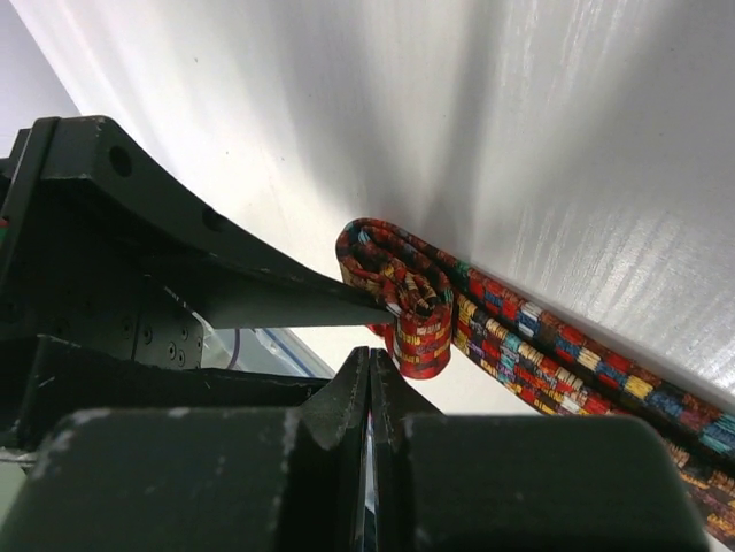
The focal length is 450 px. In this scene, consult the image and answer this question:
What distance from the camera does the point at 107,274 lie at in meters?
0.133

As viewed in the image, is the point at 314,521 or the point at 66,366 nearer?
the point at 314,521

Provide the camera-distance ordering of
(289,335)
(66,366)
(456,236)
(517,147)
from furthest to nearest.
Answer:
(289,335), (456,236), (517,147), (66,366)

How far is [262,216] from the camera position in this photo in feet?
1.096

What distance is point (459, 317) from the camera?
19.7cm

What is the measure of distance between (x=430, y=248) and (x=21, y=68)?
643 millimetres

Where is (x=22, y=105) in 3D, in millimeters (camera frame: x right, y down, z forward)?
(-454, -229, 588)

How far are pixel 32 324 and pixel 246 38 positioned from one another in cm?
16.4

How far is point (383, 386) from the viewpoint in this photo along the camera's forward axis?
0.100 metres

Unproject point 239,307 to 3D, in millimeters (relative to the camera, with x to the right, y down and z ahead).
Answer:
(-52, 12, 183)

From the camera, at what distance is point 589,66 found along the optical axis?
0.333 feet

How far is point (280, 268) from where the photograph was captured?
0.167 metres

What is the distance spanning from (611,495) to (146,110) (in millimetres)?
448

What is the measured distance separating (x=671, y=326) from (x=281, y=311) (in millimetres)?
136

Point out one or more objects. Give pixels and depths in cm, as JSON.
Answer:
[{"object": "small roll", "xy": [402, 282], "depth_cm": 18.8}]

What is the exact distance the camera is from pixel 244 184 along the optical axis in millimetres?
322

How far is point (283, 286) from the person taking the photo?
168 millimetres

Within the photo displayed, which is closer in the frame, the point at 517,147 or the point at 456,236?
the point at 517,147
